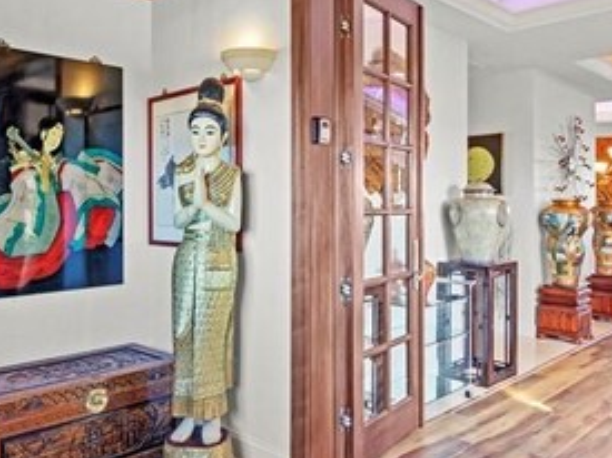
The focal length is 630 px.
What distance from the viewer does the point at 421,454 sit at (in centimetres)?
311

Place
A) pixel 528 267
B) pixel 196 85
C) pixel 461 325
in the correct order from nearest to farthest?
pixel 196 85
pixel 461 325
pixel 528 267

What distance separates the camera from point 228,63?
107 inches

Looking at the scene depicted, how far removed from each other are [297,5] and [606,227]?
518cm

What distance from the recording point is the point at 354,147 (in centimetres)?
279

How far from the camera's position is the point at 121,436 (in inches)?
106

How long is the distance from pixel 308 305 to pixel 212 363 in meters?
0.47

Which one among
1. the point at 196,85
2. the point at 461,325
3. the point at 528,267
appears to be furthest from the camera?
the point at 528,267

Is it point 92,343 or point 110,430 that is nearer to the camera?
point 110,430

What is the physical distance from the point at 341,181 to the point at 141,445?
147 cm

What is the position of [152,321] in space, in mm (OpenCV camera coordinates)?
(-842, 497, 3337)

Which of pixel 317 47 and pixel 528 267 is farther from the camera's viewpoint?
pixel 528 267

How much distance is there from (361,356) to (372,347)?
0.61ft

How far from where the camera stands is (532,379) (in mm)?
4447

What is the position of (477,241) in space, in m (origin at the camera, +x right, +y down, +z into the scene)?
(1.13, 0.08, 4.33)

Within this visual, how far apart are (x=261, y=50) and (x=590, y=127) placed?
532 cm

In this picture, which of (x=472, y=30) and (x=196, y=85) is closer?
(x=196, y=85)

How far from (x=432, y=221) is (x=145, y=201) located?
6.60 ft

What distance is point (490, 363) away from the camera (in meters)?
4.20

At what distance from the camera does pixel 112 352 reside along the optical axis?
3115 millimetres

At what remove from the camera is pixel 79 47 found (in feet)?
9.98

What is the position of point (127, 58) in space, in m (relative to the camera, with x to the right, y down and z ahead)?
(-0.96, -0.91, 3.25)

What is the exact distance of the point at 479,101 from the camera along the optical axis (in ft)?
19.8
